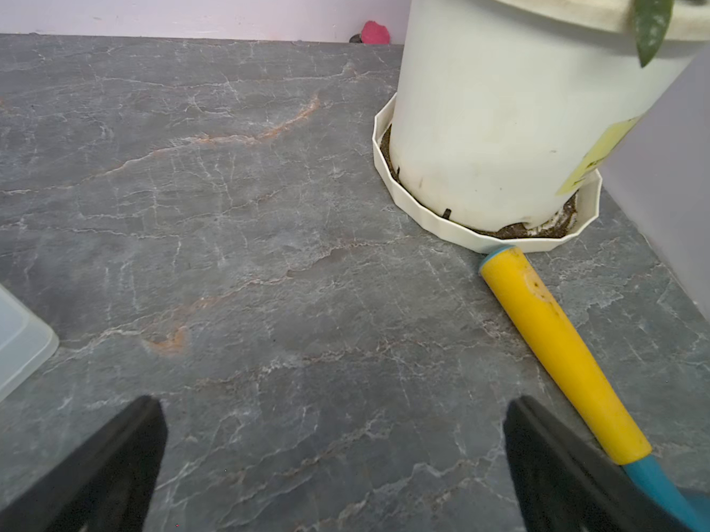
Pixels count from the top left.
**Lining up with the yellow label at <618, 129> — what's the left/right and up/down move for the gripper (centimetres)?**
14.1 cm right, 4.5 cm up

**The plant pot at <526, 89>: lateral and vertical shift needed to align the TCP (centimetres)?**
8.8 cm right, 6.3 cm up

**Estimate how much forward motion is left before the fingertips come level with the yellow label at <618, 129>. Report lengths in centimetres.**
11.4 cm

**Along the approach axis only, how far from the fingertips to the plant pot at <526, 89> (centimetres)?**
10.8 cm

